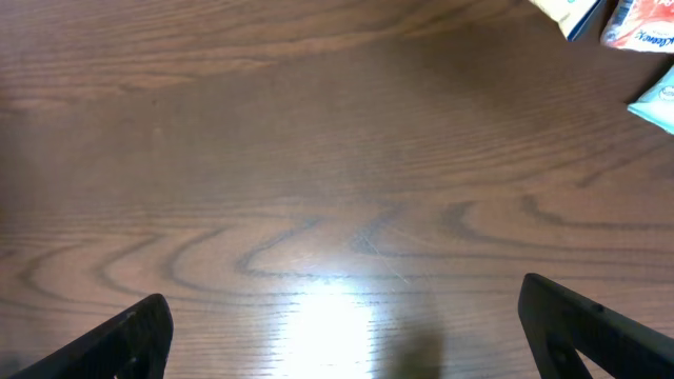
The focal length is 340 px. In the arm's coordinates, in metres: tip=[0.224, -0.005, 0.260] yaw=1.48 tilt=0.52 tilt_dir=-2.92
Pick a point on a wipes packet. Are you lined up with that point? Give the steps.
Wipes packet: pixel (654, 105)
Spot straight below the gripper: (379, 238)
Error right in the picture ≈ 0.245 m
Error up in the picture ≈ 0.125 m
Picture right, in the arm's axes = (cos(yaw), sin(yaw)) = (cos(1.48), sin(1.48)) = (0.091, 0.996)
Picture up, in the arm's axes = (-sin(yaw), cos(yaw)) = (-0.996, 0.091)
Move = error right × picture right + error up × picture up = 0.245 × (0.091, 0.996) + 0.125 × (-0.996, 0.091) = (-0.102, 0.255) m
Target = tip + move = (0.224, -0.005) + (-0.102, 0.255) = (0.122, 0.250) m
Length of the move = √((-0.102)² + 0.255²) = 0.275 m
Lined up (within 0.02 m)? 0.275 ≥ 0.02, so no
